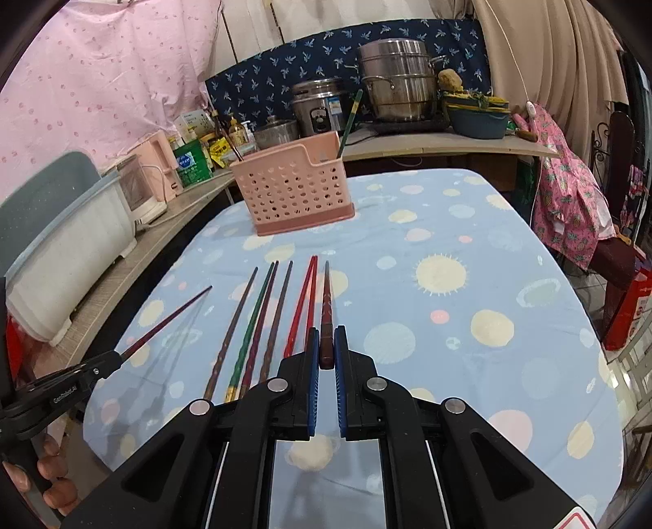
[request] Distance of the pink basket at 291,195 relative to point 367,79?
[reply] approximately 648 mm
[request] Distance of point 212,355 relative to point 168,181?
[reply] approximately 716 mm
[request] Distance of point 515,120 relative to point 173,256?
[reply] approximately 1374 mm
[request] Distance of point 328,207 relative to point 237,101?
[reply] approximately 1151 mm
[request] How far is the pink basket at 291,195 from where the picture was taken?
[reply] approximately 409 mm
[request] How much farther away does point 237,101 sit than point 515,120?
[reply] approximately 345 mm
